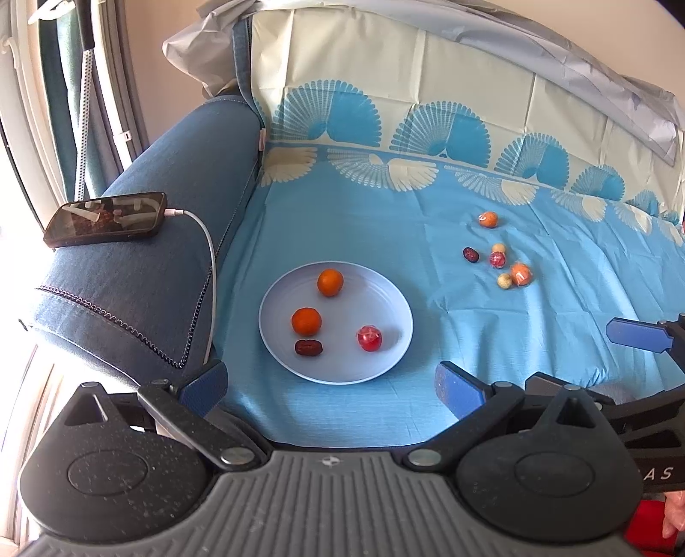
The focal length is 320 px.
Along the viewing direction, how far away is the surface at (309, 105) in cm?
About 66.3 cm.

Along the viewing direction, how far away is the surface at (400, 290) in cm?
About 48.3 cm.

Along the viewing direction, how far away is the surface at (312, 336) in cm?
About 41.1 cm.

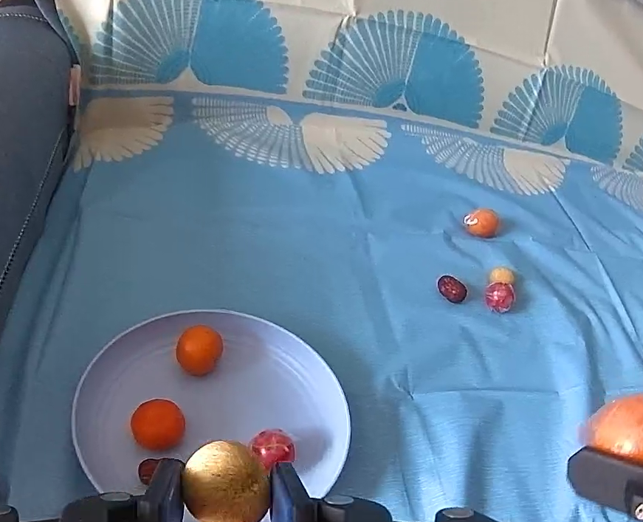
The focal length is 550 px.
Along the viewing direction, how far away is the surface at (274, 239) in cm?
About 57.4 cm.

Along the viewing direction, how far away is the surface at (633, 286) in cm?
About 64.2 cm.

Along the viewing direction, how far away is the surface at (520, 472) in cm?
About 40.8 cm.

